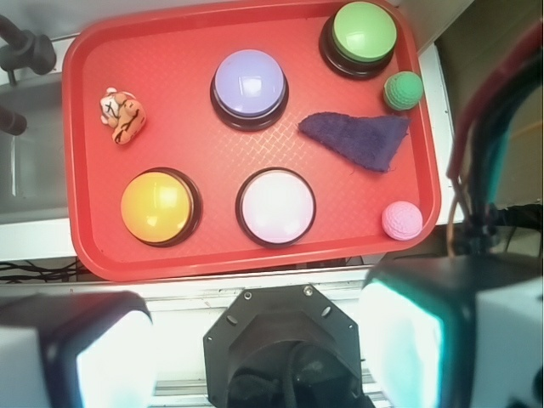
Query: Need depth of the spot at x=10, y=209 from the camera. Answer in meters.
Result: 0.319 m.
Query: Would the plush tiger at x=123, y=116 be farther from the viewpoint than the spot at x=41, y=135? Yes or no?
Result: No.
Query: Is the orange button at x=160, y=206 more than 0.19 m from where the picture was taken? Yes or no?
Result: Yes.
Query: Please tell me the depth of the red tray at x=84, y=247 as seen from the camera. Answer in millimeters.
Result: 292 mm.
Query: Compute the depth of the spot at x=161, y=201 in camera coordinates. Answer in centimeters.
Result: 27.0 cm.
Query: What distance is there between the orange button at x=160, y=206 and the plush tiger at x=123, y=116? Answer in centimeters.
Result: 10.5 cm.
